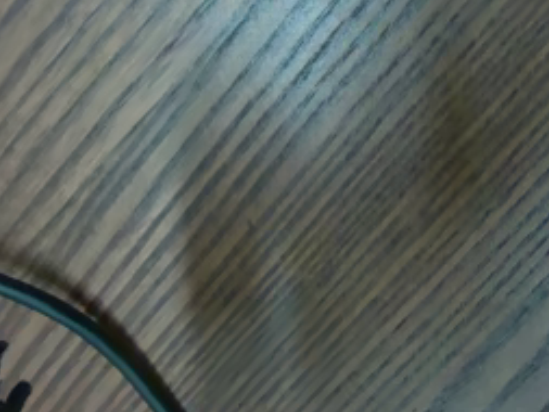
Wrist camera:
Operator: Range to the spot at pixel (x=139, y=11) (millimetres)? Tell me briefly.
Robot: Depth: 159mm.
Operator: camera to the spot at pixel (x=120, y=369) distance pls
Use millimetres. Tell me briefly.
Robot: Roughly 177mm.
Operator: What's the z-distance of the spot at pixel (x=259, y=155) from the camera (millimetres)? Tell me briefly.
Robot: Looks like 161mm.
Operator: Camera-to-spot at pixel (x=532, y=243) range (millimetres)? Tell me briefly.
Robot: Maybe 153mm.
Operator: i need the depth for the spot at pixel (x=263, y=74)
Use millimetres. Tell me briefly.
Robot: Close to 157mm.
